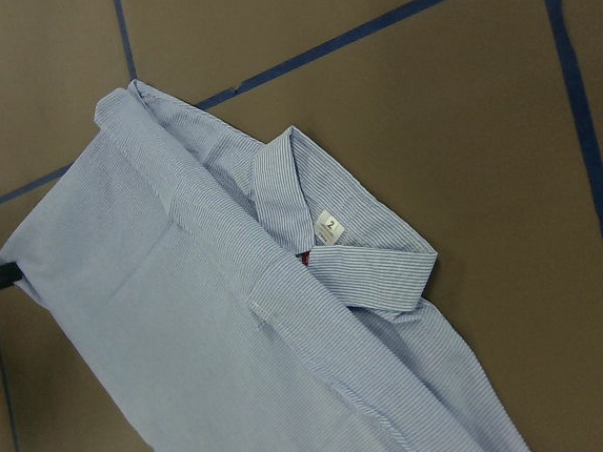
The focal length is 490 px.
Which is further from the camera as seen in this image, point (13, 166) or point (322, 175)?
point (13, 166)

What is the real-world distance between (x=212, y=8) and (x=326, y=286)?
0.924 feet

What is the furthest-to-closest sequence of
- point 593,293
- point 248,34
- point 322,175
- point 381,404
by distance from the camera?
point 248,34 > point 322,175 > point 381,404 > point 593,293

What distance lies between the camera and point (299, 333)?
39.0 centimetres

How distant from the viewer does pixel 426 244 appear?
360mm

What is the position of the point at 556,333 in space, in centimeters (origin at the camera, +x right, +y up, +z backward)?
(16.9, -7.2, -32.4)

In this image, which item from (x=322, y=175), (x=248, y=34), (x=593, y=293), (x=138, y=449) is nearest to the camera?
(x=593, y=293)

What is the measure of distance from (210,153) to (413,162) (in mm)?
194

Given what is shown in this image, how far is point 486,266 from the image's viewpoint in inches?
13.53

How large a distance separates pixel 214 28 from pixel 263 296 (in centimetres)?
25.5

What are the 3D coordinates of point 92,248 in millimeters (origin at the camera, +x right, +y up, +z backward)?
(-233, -25, -543)

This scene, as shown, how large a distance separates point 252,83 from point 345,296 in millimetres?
208

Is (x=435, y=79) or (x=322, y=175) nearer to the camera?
(x=435, y=79)

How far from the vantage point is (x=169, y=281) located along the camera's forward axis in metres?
0.481

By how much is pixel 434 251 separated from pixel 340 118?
0.131 meters

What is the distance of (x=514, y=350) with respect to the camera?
33.8 cm

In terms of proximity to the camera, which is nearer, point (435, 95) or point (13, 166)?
point (435, 95)

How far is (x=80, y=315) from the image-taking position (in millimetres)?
557

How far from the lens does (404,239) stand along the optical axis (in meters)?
0.368

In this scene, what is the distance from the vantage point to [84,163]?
542mm

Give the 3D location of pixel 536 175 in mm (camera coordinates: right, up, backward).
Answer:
(156, 34, -324)

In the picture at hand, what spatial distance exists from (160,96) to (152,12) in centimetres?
9.1

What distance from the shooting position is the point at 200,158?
464 millimetres
